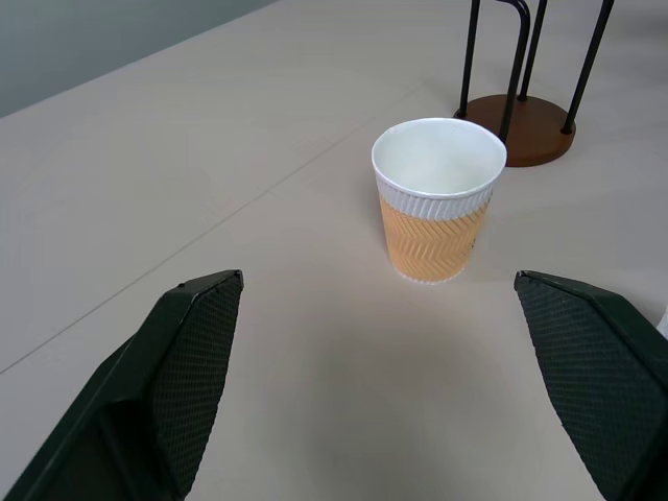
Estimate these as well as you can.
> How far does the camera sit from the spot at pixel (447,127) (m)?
0.250 metres.
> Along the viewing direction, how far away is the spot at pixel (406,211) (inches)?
8.8 inches.
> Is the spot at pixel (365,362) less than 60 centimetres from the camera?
Yes.
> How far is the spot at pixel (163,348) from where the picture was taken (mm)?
64 millimetres.
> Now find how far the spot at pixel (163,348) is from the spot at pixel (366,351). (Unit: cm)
19.8 centimetres.
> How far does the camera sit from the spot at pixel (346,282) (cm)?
28.9 centimetres.
